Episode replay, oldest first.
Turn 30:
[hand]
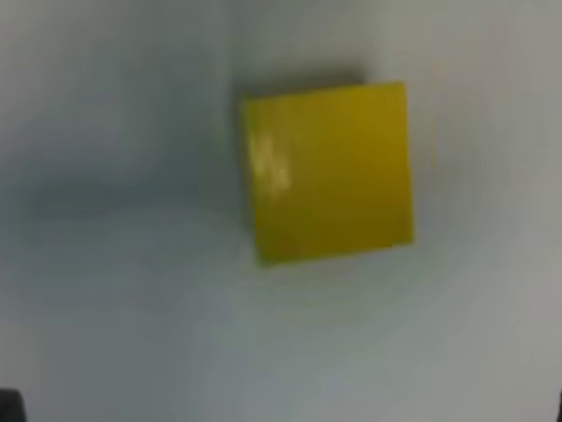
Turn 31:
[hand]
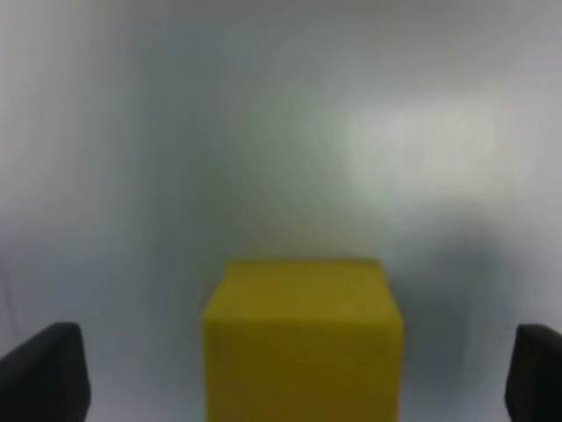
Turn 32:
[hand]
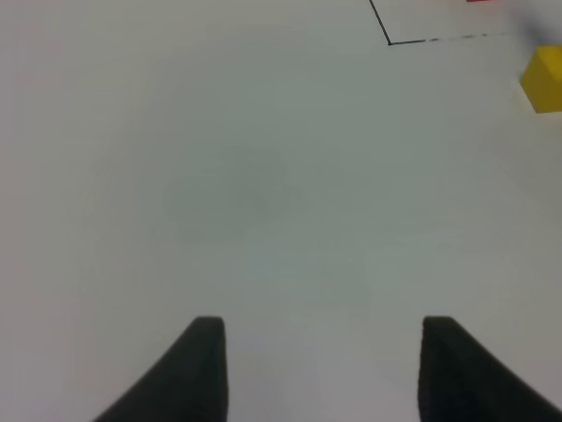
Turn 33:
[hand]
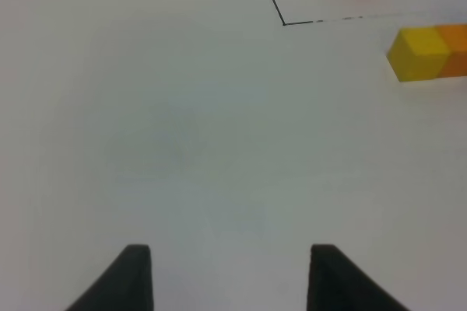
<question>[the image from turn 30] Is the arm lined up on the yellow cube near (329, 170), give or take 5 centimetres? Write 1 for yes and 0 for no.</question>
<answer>1</answer>
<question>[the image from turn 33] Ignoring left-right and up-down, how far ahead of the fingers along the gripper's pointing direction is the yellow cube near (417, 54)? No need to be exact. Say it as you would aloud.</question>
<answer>Thirty-seven centimetres</answer>
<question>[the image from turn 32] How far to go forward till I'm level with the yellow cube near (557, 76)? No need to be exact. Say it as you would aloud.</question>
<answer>Thirty-seven centimetres</answer>
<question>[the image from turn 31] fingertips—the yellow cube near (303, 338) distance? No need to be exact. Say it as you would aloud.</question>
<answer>One centimetre</answer>
